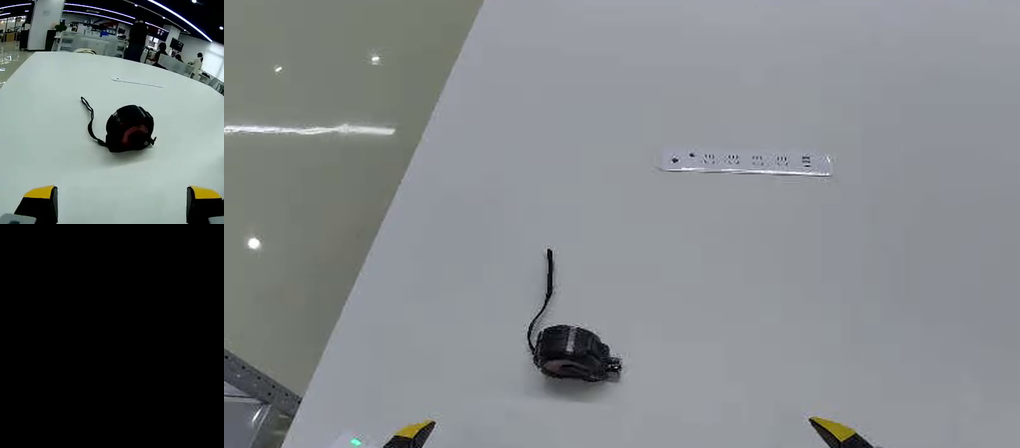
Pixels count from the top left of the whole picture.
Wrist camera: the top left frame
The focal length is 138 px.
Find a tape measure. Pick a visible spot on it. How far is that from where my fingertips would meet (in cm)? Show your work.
Where the fingertips would meet: pixel (132, 190), depth ~ 11.6 cm
Tape measure: pixel (129, 128), depth ~ 22.6 cm
Forward = object depth - fingertip depth = 22.6 - 11.6 = 11.0 cm
Right of the fingertips ~ -0.2 cm
Down from the fingertips ~ -5.4 cm
Straight-line distance = sqrt(forward**2 + right**2 + down**2) = sqrt(11.0**2 + (-0.2)**2 + (-5.4)**2) = 12.3 cm
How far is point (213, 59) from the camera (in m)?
4.848
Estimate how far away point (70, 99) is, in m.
0.359
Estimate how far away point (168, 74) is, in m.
1.144
